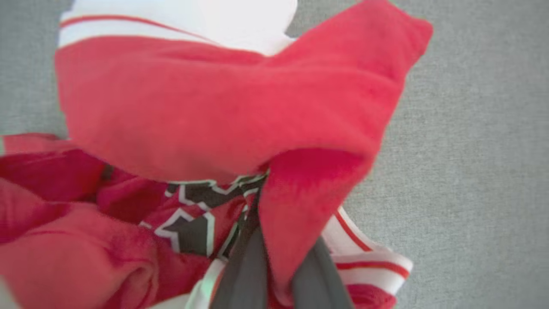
Question: Estimate the camera's range to pixel [466, 204]. (Unit: inches) Return JSON.
Answer: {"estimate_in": 5.6}

Question: How far apart, point to point, are pixel [440, 98] and pixel [443, 131] in inches? Return JSON.
Answer: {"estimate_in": 0.9}

Question: Determine whether pixel [443, 131] is positioned at a distance of less than 2.3 in from the camera. Return JSON.
Answer: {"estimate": false}

Question: Length of the straight line joining pixel [447, 42] and pixel [411, 291] in inches? Return JSON.
Answer: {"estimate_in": 6.9}

Question: Tell me the distance from the camera to pixel [390, 168]. (Unit: inches) Return JSON.
Answer: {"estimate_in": 5.3}

Question: What's the camera's distance to pixel [380, 205] in inches? Return JSON.
Answer: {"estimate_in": 5.3}

